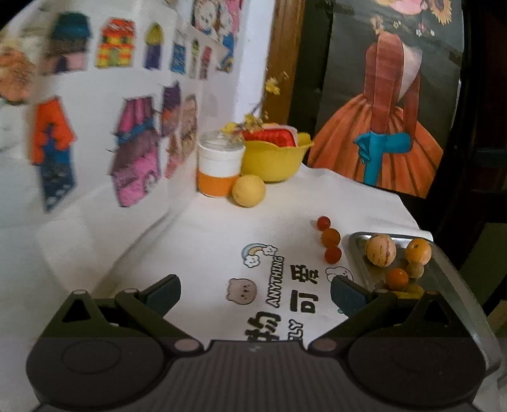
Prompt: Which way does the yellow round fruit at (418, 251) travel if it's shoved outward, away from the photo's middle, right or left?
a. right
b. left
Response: a.

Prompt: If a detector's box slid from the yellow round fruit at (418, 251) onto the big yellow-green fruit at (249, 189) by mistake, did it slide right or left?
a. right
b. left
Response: b.

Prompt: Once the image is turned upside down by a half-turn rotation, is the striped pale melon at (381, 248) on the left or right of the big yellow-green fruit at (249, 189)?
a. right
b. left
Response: b.

